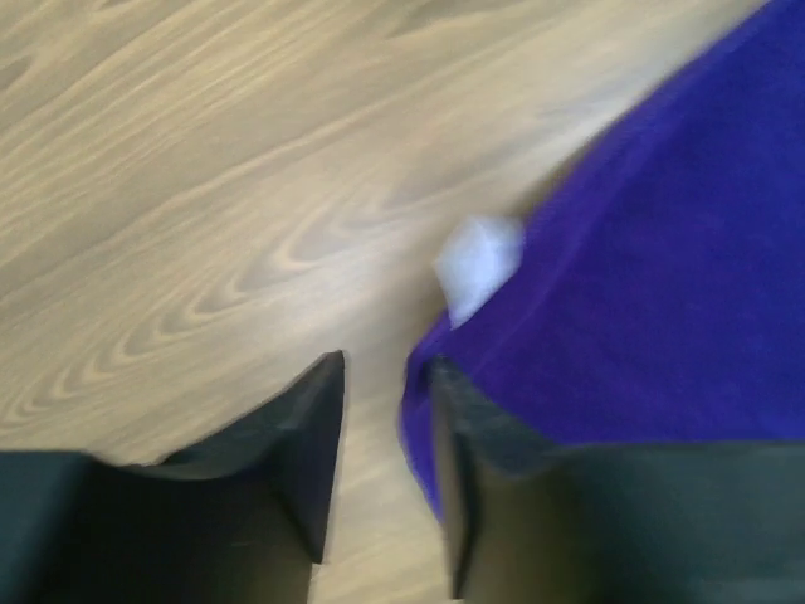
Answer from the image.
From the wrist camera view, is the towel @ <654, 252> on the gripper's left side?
No.

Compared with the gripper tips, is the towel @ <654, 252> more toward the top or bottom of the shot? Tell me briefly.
The towel @ <654, 252> is nearer the top of the shot than the gripper tips.

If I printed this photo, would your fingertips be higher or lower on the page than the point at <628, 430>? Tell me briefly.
The fingertips are higher in the photo.

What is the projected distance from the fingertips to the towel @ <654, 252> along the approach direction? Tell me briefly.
0.100 metres.

